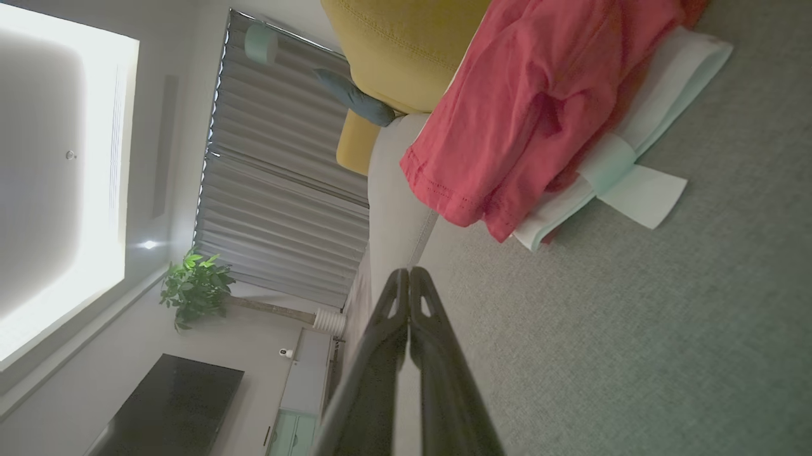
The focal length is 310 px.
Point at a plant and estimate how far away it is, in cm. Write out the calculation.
Location: (195, 290)
Edge pixels: (185, 329), (205, 259)
Size in the image = √((205 - 185)² + (329 - 259)²) = 73 px
Physical size ≈ 75.1 cm
Distance = focal length · physical size / size in the image = 310 · 75.1 / 73 = 318.9 cm
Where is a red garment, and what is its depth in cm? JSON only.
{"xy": [556, 49], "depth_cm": 14.4}
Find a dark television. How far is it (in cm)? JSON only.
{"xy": [167, 420], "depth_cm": 226.8}
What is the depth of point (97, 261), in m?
2.79
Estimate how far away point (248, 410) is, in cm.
264.9
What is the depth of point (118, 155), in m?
2.60
